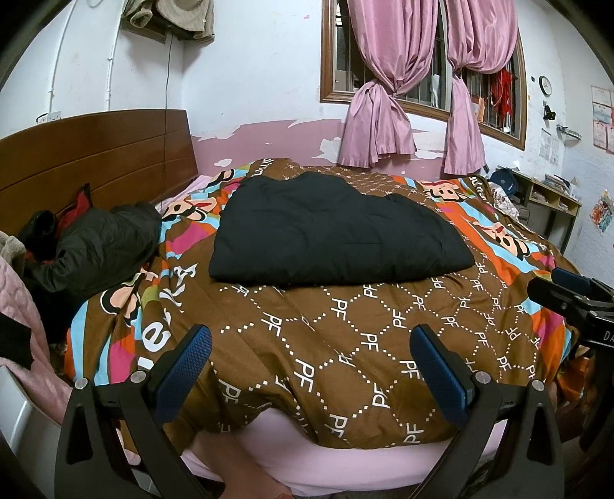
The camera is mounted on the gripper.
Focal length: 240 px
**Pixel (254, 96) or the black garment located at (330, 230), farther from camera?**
pixel (254, 96)

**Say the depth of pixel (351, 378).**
258 mm

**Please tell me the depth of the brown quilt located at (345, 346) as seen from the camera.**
321 mm

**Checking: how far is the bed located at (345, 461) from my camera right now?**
206 mm

